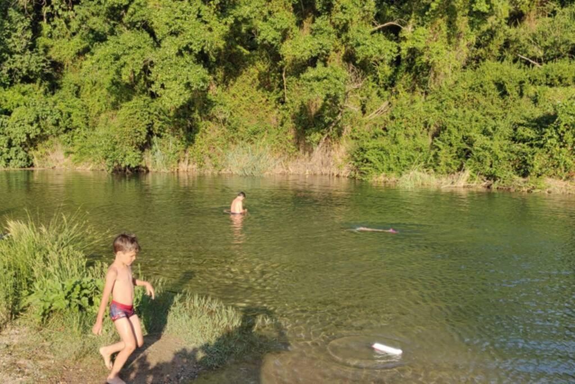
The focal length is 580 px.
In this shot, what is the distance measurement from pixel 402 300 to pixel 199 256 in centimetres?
484

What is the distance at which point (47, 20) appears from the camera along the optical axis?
38.9 meters

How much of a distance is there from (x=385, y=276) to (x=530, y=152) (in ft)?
54.9

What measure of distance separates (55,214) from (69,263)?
8.76m

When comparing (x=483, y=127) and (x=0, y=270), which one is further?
(x=483, y=127)

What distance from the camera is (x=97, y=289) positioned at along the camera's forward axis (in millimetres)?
8047

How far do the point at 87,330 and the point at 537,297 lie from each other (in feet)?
24.0

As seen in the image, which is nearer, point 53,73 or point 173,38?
point 173,38

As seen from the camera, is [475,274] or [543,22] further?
[543,22]

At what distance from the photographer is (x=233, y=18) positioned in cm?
2941

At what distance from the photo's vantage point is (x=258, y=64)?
3300 centimetres

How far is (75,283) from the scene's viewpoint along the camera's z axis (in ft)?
25.9

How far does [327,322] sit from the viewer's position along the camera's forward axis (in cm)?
855

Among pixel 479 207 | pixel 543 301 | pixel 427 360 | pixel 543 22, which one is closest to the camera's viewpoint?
pixel 427 360

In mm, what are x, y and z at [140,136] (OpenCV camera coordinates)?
(-8215, -3110, 32281)

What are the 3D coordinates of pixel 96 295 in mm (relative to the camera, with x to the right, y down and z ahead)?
(-2617, 1419, 7922)

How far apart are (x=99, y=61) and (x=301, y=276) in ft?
81.8

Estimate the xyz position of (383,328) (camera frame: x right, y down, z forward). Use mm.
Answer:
(1396, 1971, 8367)

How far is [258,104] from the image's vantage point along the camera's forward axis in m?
33.3

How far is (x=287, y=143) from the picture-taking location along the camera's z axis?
1271 inches

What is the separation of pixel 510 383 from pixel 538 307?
3014 millimetres

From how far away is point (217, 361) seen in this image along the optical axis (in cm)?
706

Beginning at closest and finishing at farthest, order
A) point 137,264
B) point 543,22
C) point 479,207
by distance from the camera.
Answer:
point 137,264 < point 479,207 < point 543,22
